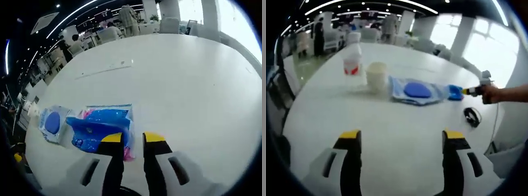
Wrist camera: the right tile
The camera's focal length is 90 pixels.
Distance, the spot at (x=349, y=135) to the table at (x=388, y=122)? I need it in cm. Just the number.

12.4

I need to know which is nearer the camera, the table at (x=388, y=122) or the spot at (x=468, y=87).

table at (x=388, y=122)

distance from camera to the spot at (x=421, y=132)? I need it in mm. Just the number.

204

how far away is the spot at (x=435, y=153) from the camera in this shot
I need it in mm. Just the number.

165

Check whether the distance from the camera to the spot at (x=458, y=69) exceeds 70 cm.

Yes.

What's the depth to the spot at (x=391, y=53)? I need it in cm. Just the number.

62.5

